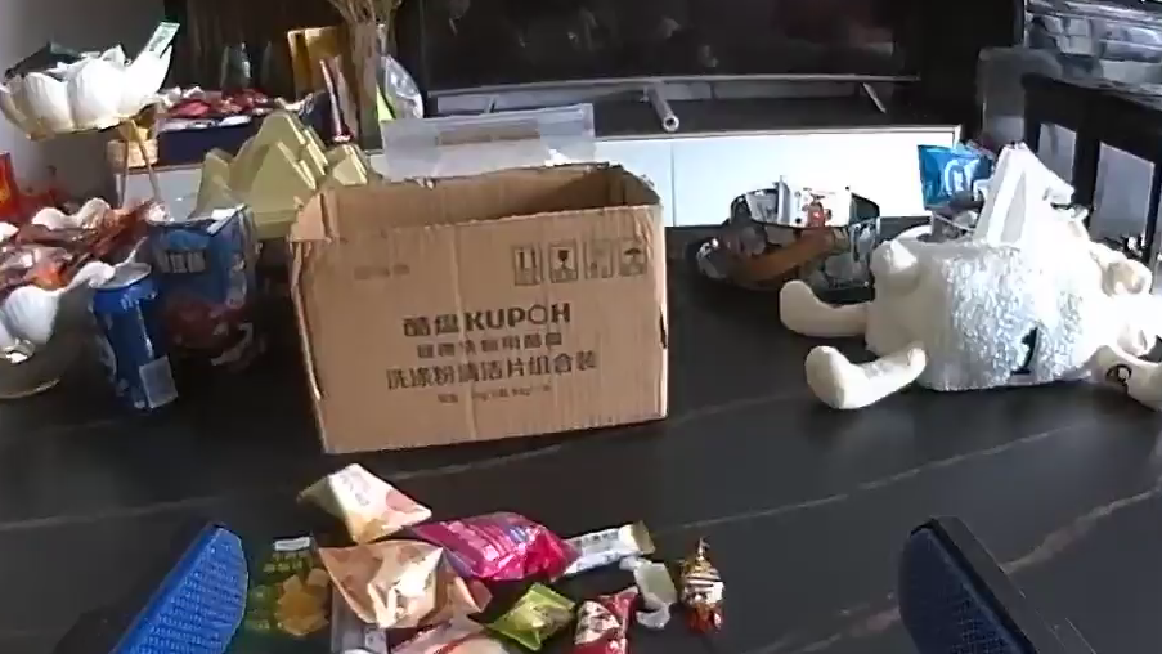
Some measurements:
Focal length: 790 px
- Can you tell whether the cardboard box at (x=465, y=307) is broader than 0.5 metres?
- no
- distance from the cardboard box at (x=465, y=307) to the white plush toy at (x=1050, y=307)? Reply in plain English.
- The white plush toy at (x=1050, y=307) lies at a distance from the cardboard box at (x=465, y=307) of about 0.421 metres.
